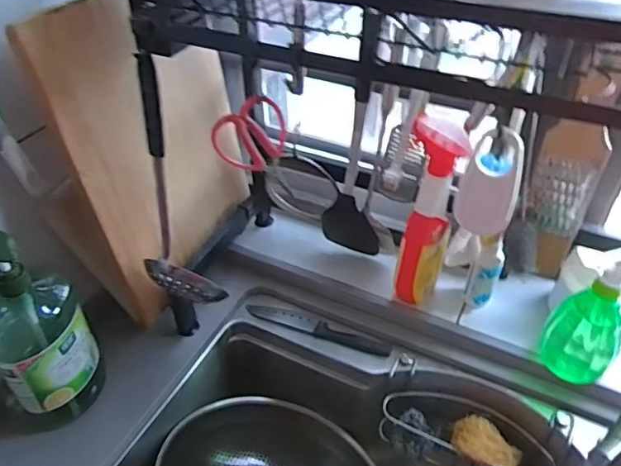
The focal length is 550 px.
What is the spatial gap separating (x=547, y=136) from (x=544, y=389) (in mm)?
342

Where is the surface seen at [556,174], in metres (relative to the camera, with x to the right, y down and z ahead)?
(0.285, -0.067, 0.648)

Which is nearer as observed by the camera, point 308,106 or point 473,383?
point 473,383

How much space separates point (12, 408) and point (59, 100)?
17.83 inches

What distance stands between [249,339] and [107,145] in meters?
0.376

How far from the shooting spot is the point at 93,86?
0.599m

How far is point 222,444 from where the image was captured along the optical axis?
2.644ft

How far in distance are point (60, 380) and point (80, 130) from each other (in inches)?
12.04

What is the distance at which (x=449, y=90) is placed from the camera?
67.8cm

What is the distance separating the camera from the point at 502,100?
2.132 ft

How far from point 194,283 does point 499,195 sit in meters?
0.379

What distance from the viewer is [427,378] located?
773 millimetres

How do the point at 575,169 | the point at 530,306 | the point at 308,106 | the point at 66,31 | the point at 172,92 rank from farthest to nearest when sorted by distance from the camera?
the point at 308,106 > the point at 530,306 > the point at 172,92 > the point at 575,169 > the point at 66,31

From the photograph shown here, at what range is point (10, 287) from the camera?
23.16 inches

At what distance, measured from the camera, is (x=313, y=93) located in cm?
157.0

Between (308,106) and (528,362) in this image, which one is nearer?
(528,362)

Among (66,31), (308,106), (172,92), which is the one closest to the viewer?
(66,31)

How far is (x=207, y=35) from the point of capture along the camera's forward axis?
654 millimetres

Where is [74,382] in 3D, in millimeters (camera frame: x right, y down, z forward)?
(-300, 191, 678)

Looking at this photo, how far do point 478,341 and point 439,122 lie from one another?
1.046 feet

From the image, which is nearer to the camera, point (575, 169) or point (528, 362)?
point (575, 169)

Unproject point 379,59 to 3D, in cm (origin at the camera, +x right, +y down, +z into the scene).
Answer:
(8.3, -21.0, 67.6)

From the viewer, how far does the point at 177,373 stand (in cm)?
77.3
